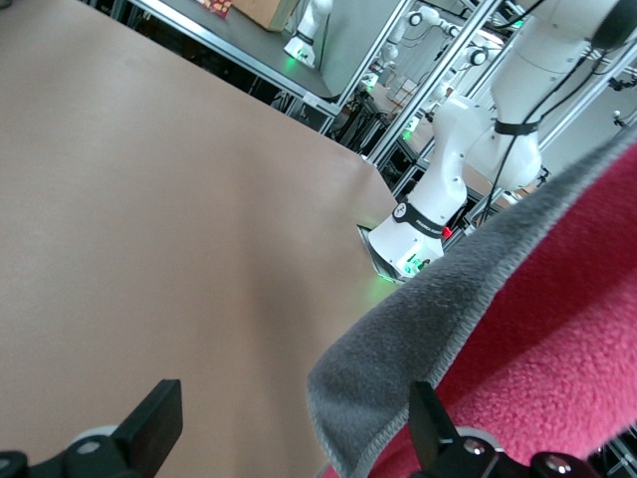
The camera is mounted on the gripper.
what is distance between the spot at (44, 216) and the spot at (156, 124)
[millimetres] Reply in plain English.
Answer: The segment joining the spot at (44, 216) and the spot at (156, 124) has a length of 411 mm.
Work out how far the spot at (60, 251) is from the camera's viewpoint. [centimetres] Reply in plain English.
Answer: The spot at (60, 251) has a depth from the camera of 46.2 cm.
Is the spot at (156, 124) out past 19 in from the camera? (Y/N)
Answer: Y.
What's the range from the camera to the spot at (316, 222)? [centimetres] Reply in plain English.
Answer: The camera sees the spot at (316, 222) at a depth of 91.9 cm.
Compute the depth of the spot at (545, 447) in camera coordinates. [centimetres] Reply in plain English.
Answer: The z-distance from the camera to the spot at (545, 447) is 16.5 cm.
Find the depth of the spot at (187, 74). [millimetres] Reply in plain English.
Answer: Along the camera's viewing axis, the spot at (187, 74) is 1194 mm out.
